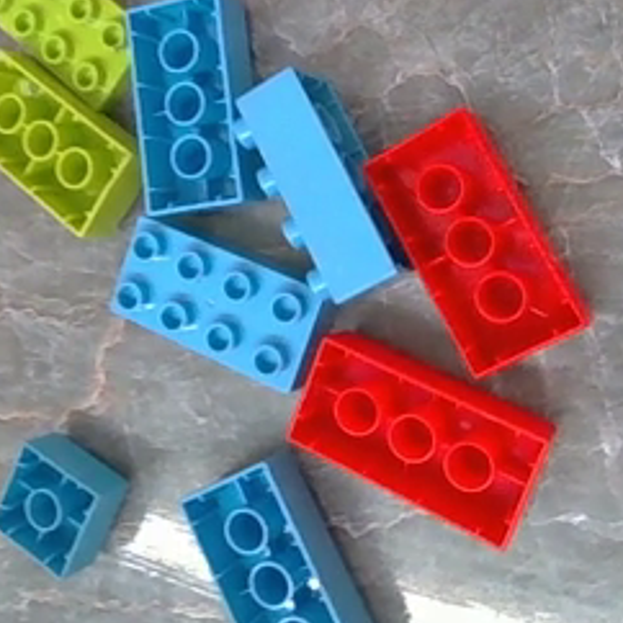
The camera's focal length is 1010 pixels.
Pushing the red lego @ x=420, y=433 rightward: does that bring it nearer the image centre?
no
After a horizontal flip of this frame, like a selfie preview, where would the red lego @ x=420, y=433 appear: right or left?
left
